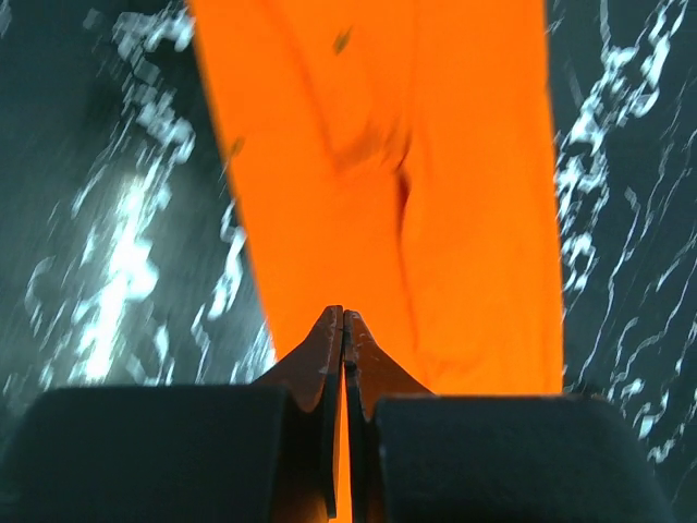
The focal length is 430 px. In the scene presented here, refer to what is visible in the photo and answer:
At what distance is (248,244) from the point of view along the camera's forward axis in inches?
9.88

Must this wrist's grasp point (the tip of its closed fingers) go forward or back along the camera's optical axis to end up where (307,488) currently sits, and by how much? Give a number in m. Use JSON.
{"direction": "back", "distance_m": 0.093}

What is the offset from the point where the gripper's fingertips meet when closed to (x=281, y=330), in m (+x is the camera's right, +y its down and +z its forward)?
(-0.041, 0.022, 0.119)

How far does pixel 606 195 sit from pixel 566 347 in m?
0.119

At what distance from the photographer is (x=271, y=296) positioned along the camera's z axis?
0.858 feet

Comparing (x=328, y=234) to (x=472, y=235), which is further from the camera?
(x=472, y=235)

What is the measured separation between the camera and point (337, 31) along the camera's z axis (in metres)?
0.229

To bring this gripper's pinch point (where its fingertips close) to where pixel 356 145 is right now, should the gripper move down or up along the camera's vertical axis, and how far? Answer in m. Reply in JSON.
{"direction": "up", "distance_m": 0.089}

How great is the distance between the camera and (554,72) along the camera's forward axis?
0.897ft

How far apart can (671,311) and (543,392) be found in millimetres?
136

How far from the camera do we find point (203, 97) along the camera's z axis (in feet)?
0.742

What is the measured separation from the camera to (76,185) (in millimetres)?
221

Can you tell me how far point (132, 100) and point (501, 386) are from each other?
0.303m

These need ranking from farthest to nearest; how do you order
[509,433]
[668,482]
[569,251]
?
[668,482] → [569,251] → [509,433]

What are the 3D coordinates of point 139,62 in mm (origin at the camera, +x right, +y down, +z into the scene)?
(-108, -104, 215)

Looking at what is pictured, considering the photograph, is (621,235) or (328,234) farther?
(621,235)

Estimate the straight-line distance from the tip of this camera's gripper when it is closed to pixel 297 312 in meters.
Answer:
0.123

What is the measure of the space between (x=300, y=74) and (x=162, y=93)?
0.239 ft

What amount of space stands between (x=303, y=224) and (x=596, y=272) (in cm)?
22.9

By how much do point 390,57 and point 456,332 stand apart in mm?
183

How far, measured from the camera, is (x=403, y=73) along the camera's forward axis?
0.808 feet

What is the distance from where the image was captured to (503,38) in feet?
0.839

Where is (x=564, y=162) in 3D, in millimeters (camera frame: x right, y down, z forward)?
(149, -71, 292)

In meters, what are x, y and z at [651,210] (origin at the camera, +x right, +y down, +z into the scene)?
(0.231, -0.042, 0.322)

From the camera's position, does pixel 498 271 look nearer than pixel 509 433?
No

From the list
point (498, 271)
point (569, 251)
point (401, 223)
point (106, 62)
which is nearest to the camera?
point (106, 62)

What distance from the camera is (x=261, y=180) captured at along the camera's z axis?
0.241 metres
